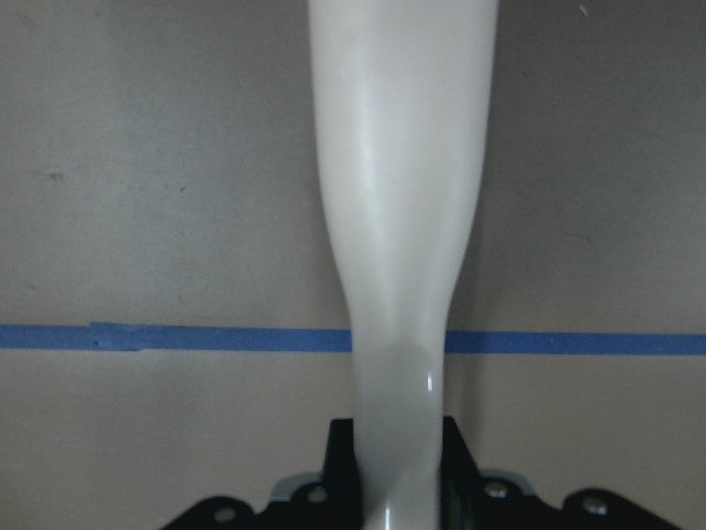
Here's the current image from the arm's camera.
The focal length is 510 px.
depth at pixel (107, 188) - 16.3 cm
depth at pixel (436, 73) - 11.9 cm
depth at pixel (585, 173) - 17.6 cm
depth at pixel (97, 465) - 20.2 cm
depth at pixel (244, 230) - 17.2 cm
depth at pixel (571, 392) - 21.0 cm
